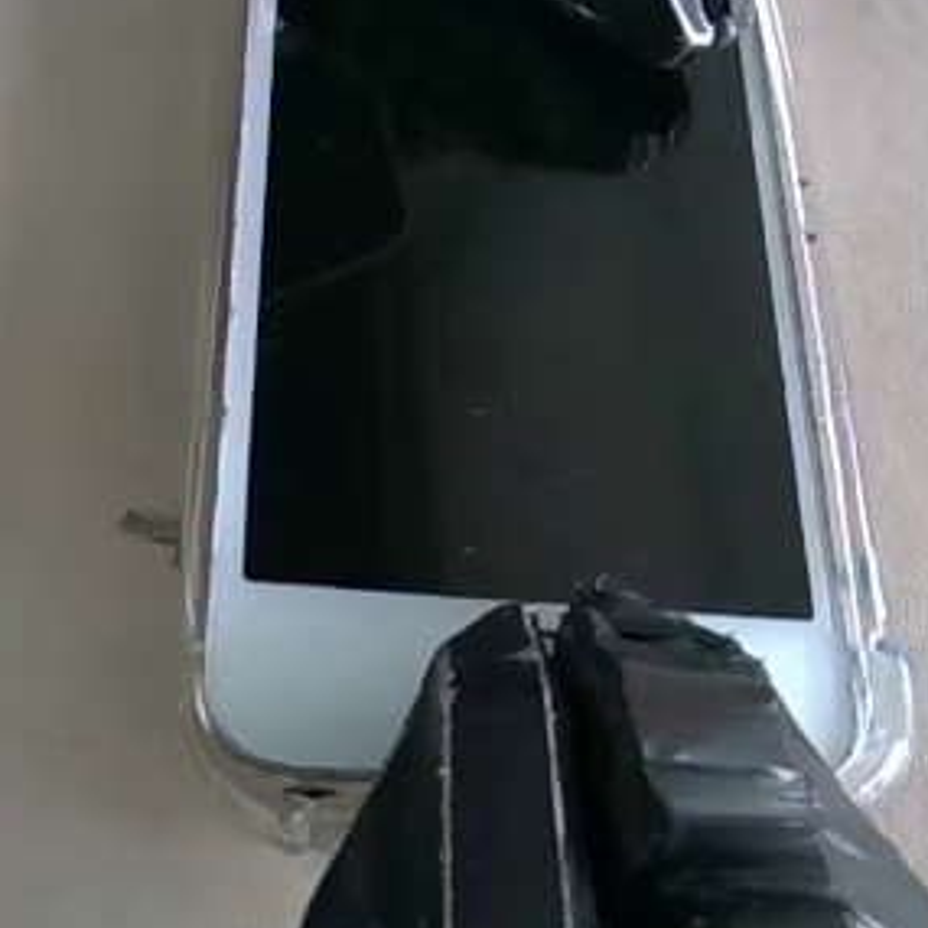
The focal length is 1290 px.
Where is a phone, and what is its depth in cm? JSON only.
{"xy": [516, 369], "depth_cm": 11.5}
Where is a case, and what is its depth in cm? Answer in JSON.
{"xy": [297, 809], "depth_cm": 9.8}
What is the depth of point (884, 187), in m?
0.134
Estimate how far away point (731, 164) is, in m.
0.128
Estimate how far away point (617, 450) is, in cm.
11.3
